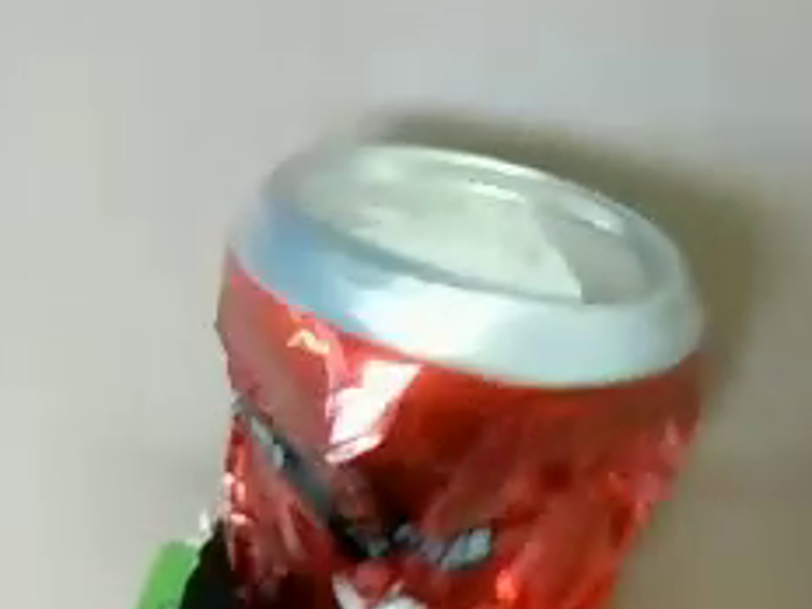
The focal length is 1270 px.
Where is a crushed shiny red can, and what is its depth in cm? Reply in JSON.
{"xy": [456, 334], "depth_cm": 10.9}
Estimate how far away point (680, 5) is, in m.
0.14
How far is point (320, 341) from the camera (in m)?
0.11
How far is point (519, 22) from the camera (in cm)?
14.1
